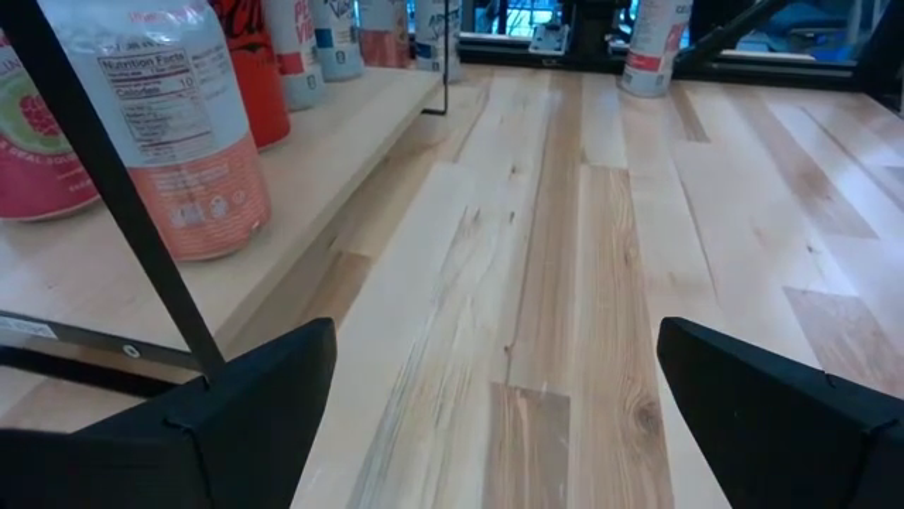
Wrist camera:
how far from the red can located at (269,89) are the gripper tips right now
(in mm) -> 295 mm
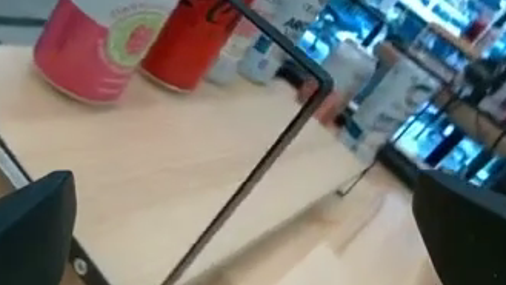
how far from the red can located at (200,25) are the gripper tips right now
(in mm) -> 295 mm
